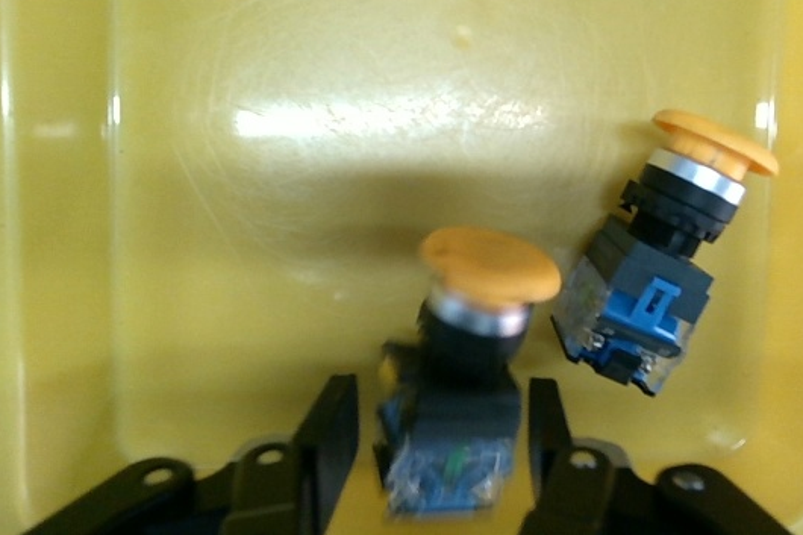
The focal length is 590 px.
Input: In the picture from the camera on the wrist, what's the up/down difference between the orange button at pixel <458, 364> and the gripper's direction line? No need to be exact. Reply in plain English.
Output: Roughly 17 mm up.
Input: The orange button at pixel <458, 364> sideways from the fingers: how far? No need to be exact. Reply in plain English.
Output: For the orange button at pixel <458, 364>: 4 mm right.
